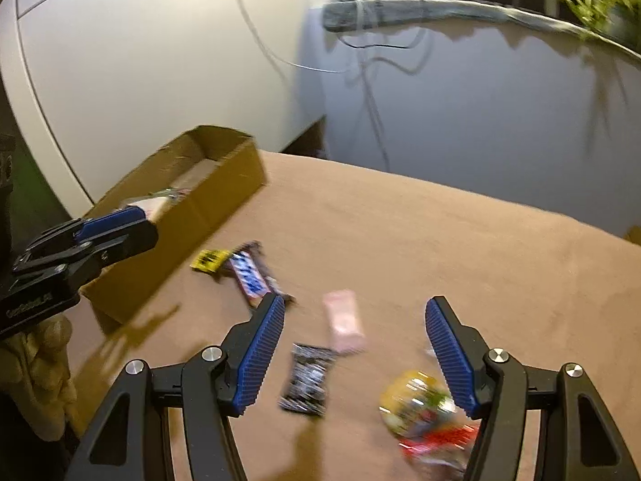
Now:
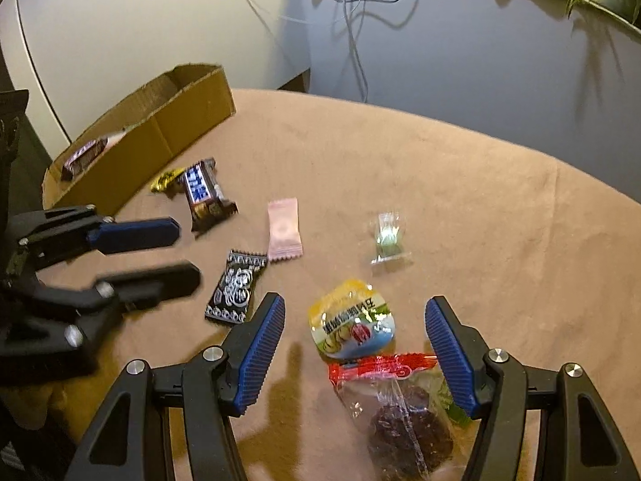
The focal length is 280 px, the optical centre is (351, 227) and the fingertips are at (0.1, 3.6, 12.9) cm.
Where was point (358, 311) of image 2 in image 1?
[423, 397]
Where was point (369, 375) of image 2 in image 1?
[434, 445]
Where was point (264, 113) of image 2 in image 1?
[298, 184]
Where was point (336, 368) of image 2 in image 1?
[408, 444]
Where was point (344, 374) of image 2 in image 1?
[415, 448]
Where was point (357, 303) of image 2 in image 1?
[421, 391]
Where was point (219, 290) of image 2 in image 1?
[291, 383]
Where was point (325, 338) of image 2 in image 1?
[400, 423]
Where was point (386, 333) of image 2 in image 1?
[447, 413]
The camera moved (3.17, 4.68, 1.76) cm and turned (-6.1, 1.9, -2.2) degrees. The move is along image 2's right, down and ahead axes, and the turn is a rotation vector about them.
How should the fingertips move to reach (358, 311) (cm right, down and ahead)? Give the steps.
Same point in image 1: (423, 397)
Lens distortion: too large to triangulate
Depth by eye: about 13.4 cm
Right of the camera = (x - centre x) * depth / focal length = (358 - 351) * 13.4 / 280 = 0.3 cm
Down from the camera = (y - centre y) * depth / focal length = (311 - 227) * 13.4 / 280 = 4.0 cm
Offset = (right, down, depth) - fingertips = (0.3, 4.0, 13.4) - (0.1, 3.6, 12.9) = (0.2, 0.4, 0.5) cm
Between the fingers? yes
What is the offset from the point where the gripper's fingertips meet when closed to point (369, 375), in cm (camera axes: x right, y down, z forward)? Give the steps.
Same point in image 1: (434, 445)
Lens distortion: too large to triangulate
Depth by eye: about 11.2 cm
Right of the camera: about 0.8 cm
Down from the camera: about 6.6 cm
Offset = (right, down, depth) - fingertips = (0.8, 6.6, 11.2) - (0.1, 3.6, 12.9) = (0.7, 3.0, -1.7) cm
Between the fingers? no
